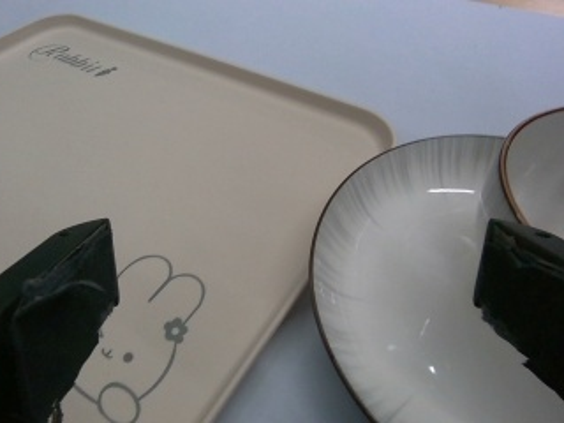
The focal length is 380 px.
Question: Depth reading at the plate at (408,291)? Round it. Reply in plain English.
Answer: Its depth is about 19 cm.

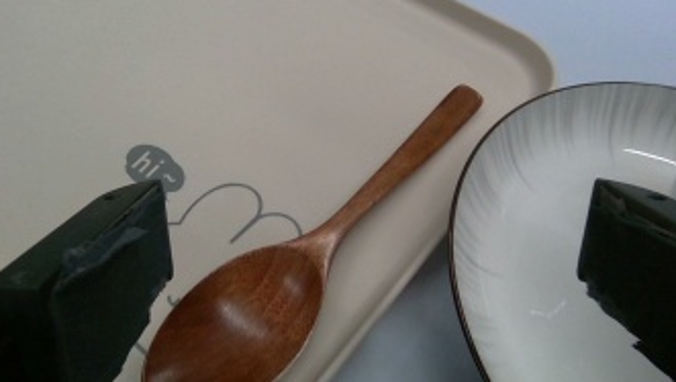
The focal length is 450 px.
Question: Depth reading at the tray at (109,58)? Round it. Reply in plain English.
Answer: Its depth is about 23 cm.

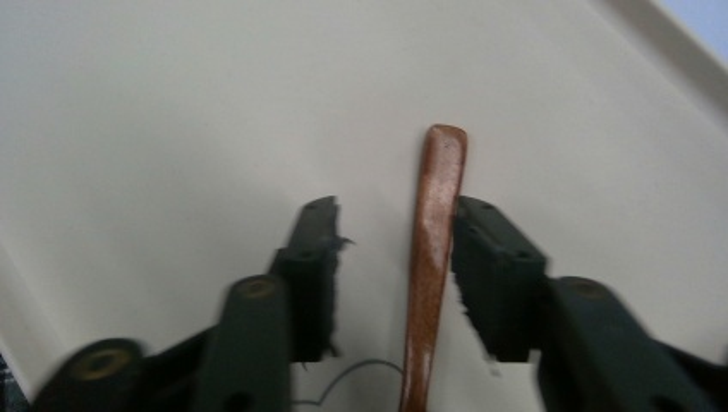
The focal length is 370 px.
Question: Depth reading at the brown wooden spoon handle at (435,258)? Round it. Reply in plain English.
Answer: Its depth is about 14 cm.

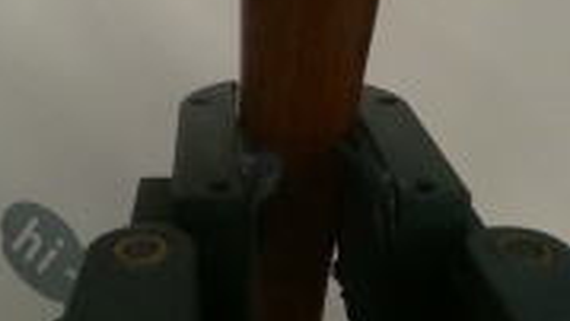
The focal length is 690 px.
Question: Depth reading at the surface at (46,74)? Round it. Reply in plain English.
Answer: Its depth is about 18 cm.

